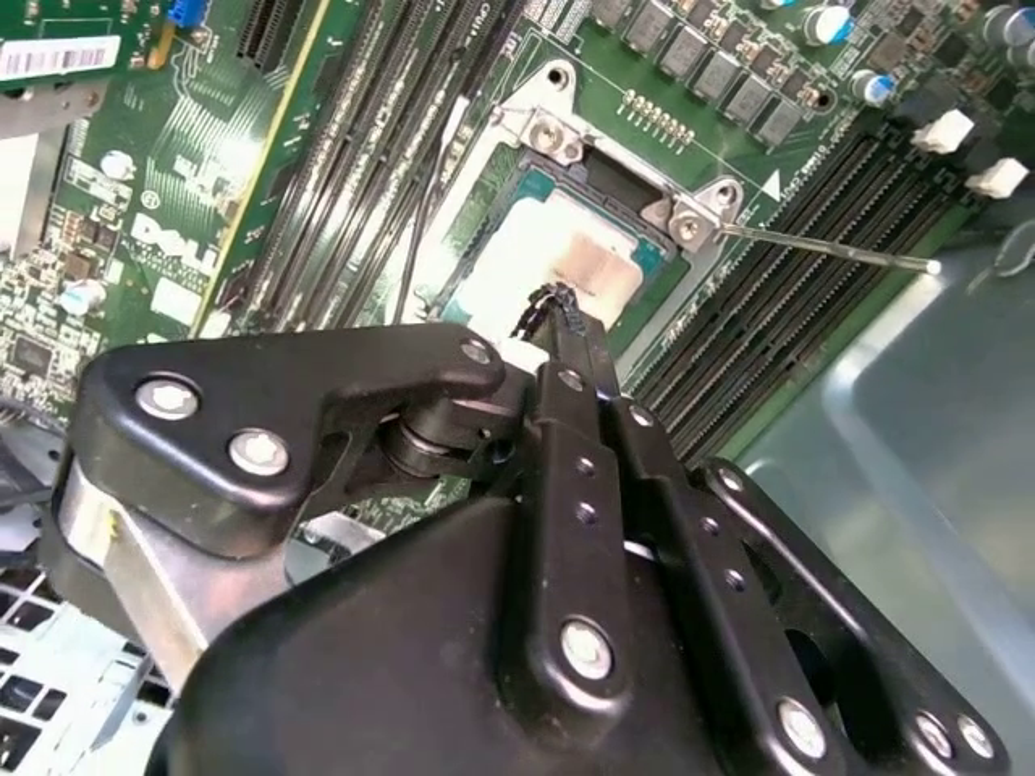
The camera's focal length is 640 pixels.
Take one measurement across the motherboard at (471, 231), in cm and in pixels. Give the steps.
Real span ≈ 26.8 cm
Edges: (39, 231), (956, 231)
Span in pixels = 956 - 39 = 917 px
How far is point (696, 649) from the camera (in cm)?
7.9
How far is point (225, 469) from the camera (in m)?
0.07
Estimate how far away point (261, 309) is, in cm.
19.4
